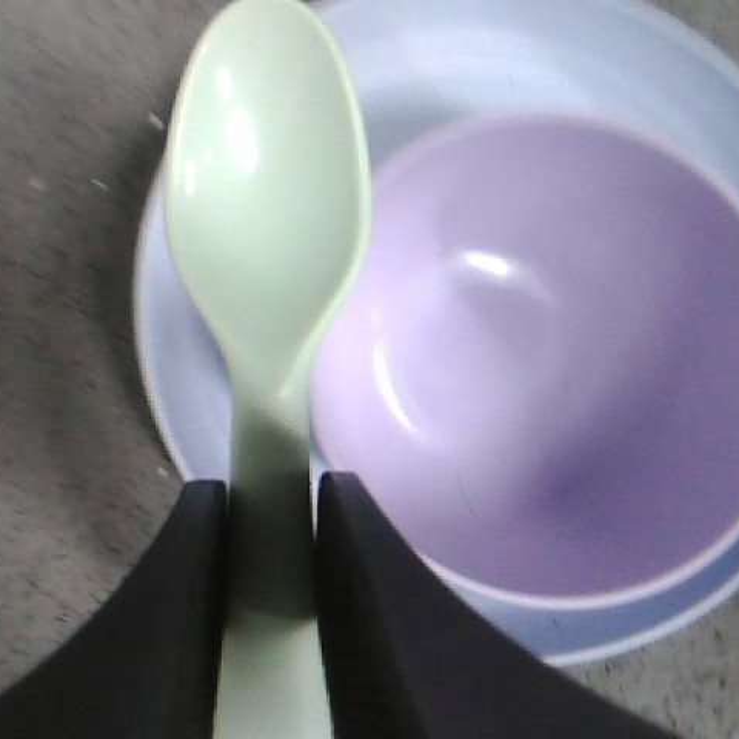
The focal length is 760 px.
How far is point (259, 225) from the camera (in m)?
0.140
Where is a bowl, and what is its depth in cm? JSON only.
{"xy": [547, 381], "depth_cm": 24.0}
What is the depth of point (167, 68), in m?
0.262
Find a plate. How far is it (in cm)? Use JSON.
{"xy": [433, 62], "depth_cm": 25.0}
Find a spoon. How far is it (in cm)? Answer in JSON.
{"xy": [265, 157], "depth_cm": 14.4}
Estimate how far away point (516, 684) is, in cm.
6.5
